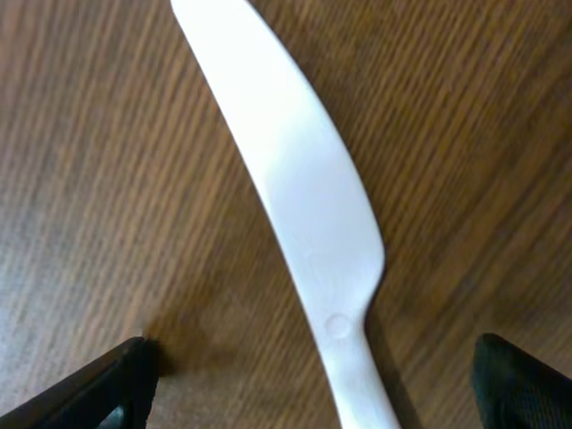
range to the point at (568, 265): 10.1 centimetres
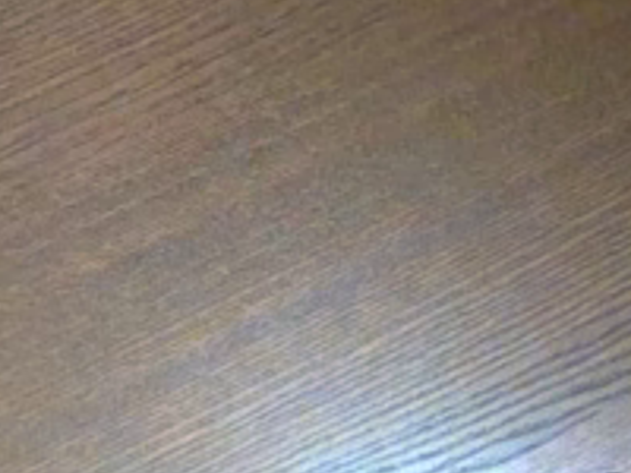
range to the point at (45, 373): 35.0 centimetres
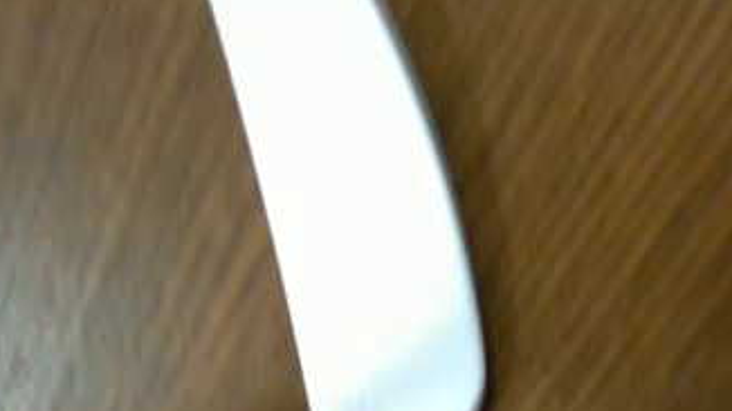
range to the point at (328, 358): 9.1 centimetres
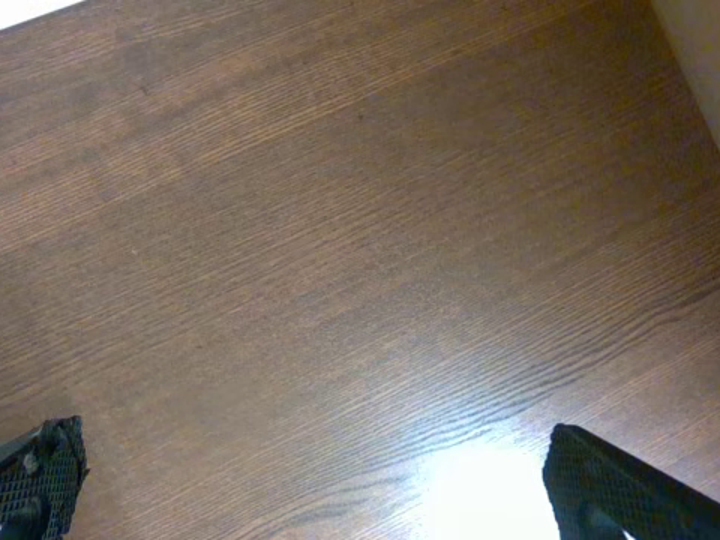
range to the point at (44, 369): 31.8 centimetres
